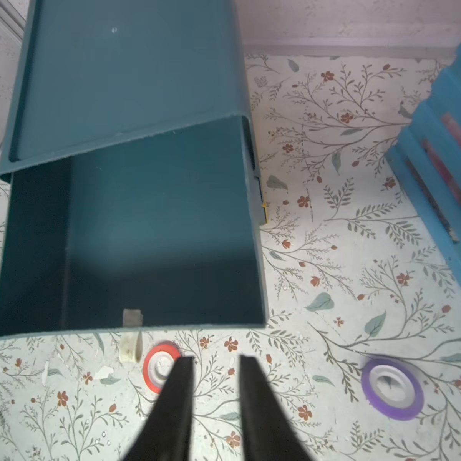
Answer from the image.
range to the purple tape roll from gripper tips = 29.4 cm
